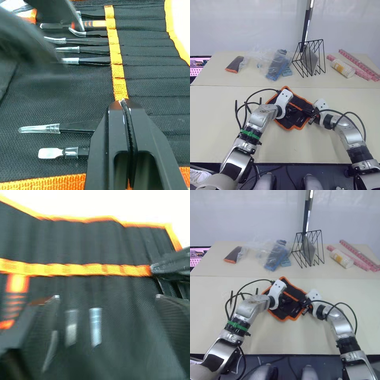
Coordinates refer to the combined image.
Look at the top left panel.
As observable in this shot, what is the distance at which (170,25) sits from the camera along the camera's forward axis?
6.79 inches

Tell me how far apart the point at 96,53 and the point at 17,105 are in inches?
3.20

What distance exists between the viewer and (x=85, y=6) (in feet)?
0.62

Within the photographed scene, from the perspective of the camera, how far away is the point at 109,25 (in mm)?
171

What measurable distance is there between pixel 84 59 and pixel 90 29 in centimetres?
5.1

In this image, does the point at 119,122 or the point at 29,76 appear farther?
the point at 29,76

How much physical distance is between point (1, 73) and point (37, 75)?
0.03m

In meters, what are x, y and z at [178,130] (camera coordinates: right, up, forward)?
(0.055, -0.023, 0.098)

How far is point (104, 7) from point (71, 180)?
0.604ft

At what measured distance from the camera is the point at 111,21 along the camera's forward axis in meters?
0.17

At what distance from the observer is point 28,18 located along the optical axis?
18.7 cm

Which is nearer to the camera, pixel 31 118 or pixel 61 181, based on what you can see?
pixel 61 181

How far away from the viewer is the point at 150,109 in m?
0.11

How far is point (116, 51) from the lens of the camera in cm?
14.7

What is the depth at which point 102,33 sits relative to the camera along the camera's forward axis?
0.17 meters

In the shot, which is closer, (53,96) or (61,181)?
(61,181)

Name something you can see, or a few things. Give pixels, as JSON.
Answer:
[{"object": "orange band", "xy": [116, 71]}]

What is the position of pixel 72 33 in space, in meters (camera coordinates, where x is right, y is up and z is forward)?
(-0.024, 0.067, 0.171)
